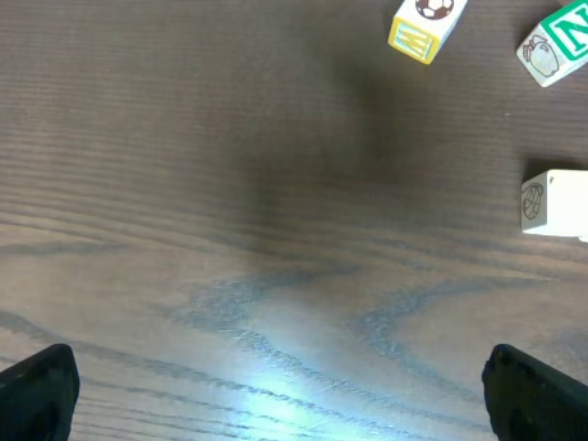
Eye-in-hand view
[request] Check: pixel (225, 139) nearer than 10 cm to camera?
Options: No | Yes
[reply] No
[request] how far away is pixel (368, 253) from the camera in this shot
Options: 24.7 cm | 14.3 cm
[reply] 24.7 cm
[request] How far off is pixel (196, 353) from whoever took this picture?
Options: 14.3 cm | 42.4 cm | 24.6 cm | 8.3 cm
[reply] 24.6 cm
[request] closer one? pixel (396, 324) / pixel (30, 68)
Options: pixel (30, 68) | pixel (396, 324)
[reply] pixel (396, 324)
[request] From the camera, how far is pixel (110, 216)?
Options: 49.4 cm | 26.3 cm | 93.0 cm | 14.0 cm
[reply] 26.3 cm
